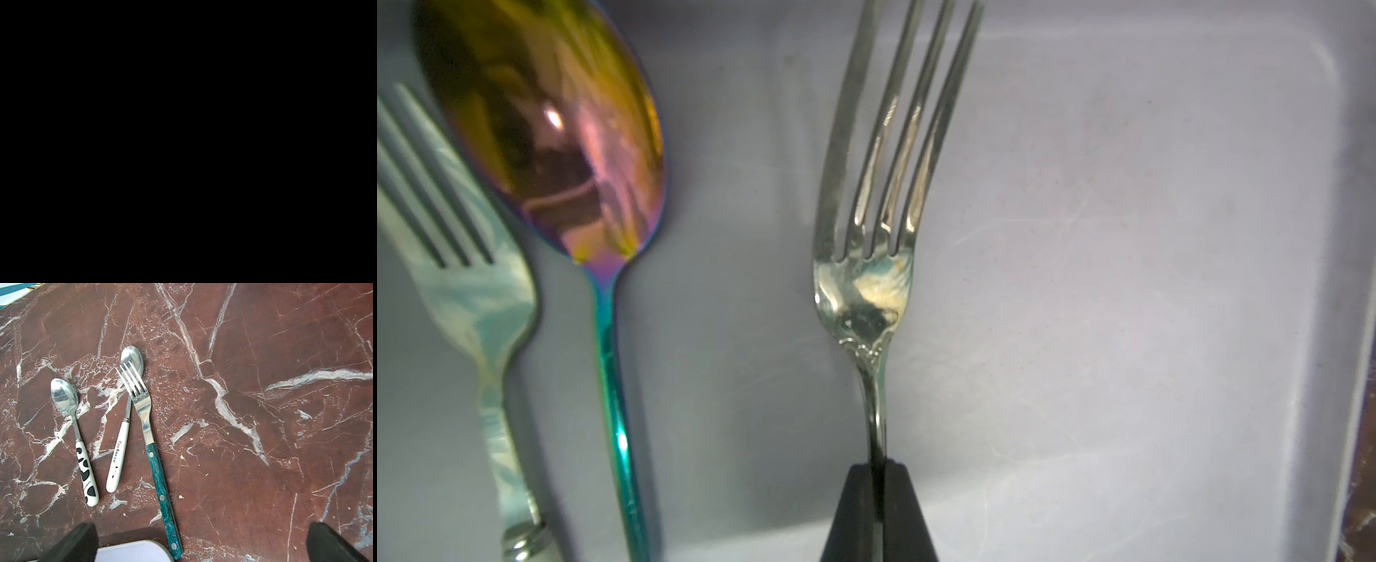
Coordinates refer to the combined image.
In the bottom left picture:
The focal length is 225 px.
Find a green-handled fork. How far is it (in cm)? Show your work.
Position in the image: (152, 458)
Opposite edges: (127, 364), (182, 549)
Size in pixels = √((182 − 127)² + (549 − 364)²) = 193 px
True size ≈ 21.5 cm
Distance from the camera = focal length × true size ÷ size in pixels = 225 × 21.5 ÷ 193 = 25.1 cm
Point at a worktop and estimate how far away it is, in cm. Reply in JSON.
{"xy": [301, 383], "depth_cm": 23.6}
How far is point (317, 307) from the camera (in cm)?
24.9
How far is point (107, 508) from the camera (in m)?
0.28
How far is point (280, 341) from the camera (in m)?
0.25
